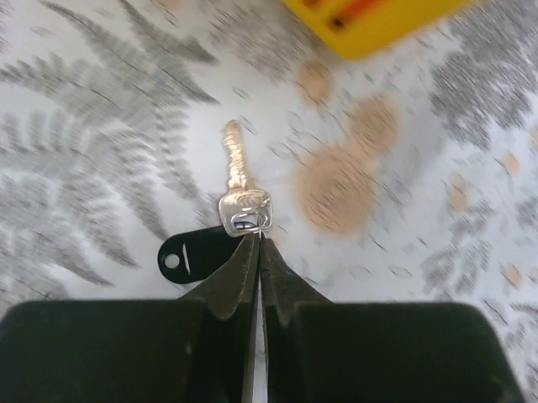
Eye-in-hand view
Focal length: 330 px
- As seen from the wrist camera, should the yellow basket at (356, 27) be pushed left or right so that it lines up with the gripper?
- Left.
- The small silver metal key at (245, 209): which way does the yellow basket at (356, 27) have to move to get there, right or left?
- Left.
- Which way in the image, up or down, should the robot move the small silver metal key at (245, 209) to put it at the yellow basket at (356, 27)?
- Up.
- Would the fingertips stop short of the yellow basket at (356, 27) with the gripper advancing 10 cm?
- No.
